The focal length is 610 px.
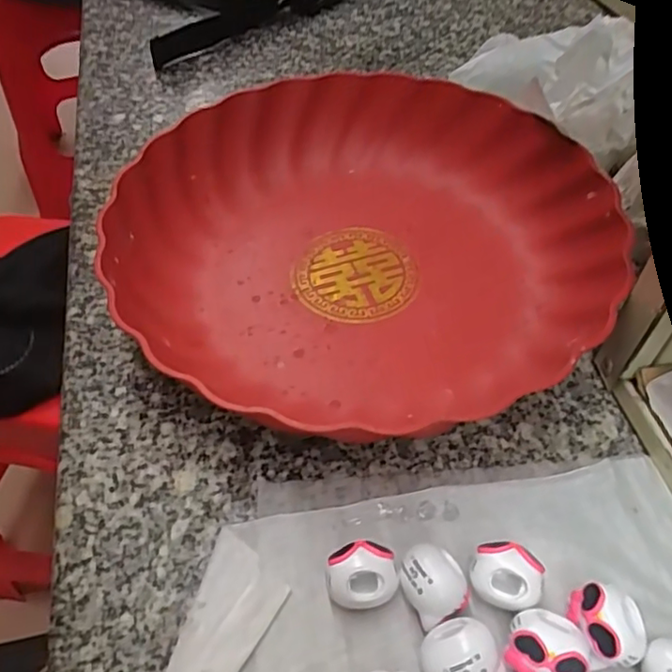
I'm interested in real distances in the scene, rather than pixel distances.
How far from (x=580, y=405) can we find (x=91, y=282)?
0.840ft

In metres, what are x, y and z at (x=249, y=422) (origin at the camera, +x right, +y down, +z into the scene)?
(-0.038, 0.038, 0.268)

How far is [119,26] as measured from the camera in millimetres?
528

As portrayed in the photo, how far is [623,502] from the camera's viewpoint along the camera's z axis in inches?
9.31

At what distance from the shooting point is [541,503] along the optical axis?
0.236 meters

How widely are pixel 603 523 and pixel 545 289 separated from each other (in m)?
0.123

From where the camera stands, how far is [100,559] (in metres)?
0.234

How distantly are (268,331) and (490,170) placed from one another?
0.168 m

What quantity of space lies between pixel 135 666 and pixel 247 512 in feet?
0.212

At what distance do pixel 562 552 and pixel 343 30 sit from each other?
45.3 centimetres

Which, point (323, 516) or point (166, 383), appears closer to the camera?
point (323, 516)

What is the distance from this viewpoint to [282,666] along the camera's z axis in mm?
206

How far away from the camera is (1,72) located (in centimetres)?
157.5

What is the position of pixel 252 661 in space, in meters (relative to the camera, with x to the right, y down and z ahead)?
(-0.029, 0.111, 0.206)

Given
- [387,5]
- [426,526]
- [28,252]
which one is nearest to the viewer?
[426,526]

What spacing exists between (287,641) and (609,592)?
11.1 cm

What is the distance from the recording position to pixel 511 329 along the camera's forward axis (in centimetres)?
29.8

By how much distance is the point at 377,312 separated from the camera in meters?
0.309

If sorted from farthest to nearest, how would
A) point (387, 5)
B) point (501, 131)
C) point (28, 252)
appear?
point (28, 252)
point (387, 5)
point (501, 131)

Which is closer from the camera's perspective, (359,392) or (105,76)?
(359,392)

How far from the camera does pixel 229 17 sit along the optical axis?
1.612ft

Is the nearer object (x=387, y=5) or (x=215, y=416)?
(x=215, y=416)

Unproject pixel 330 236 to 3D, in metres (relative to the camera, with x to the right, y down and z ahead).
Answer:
(-0.003, -0.056, 0.344)
